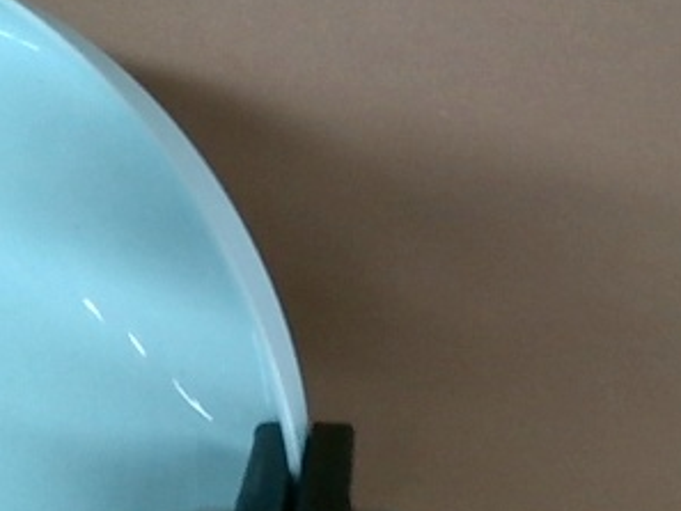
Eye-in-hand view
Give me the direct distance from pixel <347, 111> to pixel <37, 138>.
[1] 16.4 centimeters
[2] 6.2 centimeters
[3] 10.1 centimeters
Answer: 1
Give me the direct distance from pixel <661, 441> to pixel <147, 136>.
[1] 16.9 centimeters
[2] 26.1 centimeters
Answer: 2
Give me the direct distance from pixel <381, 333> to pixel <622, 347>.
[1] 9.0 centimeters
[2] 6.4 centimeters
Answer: 1
